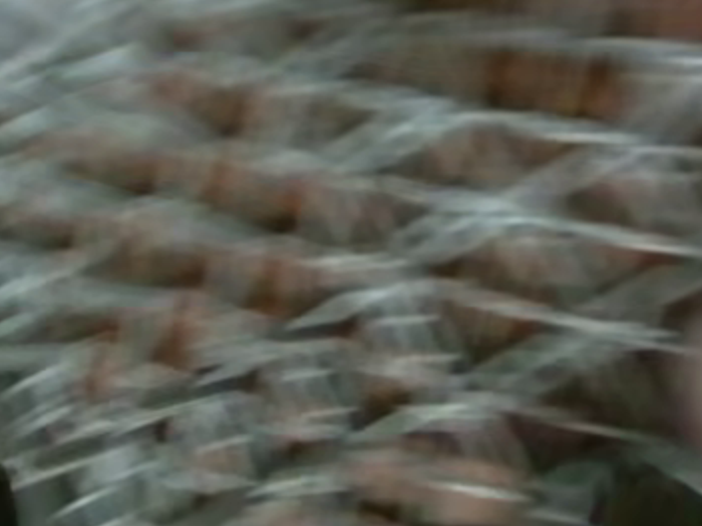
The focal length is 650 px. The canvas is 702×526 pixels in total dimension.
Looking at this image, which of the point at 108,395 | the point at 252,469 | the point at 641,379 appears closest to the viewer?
the point at 641,379

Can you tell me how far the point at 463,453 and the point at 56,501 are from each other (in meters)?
0.197

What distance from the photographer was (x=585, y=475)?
0.260 metres

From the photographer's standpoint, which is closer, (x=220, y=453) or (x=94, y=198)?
(x=220, y=453)

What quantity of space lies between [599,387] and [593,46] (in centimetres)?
13.5

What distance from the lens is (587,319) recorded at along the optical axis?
261mm

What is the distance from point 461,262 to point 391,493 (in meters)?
0.104

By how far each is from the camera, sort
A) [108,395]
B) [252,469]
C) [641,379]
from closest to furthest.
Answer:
1. [641,379]
2. [252,469]
3. [108,395]

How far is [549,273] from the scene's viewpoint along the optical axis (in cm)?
26.7

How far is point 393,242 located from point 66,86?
0.185 metres

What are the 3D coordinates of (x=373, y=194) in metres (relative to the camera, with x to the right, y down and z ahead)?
(0.009, -0.030, 0.286)

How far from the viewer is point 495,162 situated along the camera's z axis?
274mm

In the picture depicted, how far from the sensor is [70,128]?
1.049ft

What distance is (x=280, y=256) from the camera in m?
0.294

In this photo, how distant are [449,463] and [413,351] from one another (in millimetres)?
49

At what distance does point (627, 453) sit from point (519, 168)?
0.119 metres

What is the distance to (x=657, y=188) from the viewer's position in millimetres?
261

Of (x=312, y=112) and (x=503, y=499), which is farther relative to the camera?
(x=312, y=112)

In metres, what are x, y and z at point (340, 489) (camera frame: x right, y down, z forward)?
(-0.005, 0.099, 0.282)

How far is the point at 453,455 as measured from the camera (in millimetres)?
272

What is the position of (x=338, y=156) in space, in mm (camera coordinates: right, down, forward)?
(-6, -48, 291)

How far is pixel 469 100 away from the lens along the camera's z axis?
0.914 ft

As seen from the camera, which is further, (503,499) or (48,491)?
(48,491)
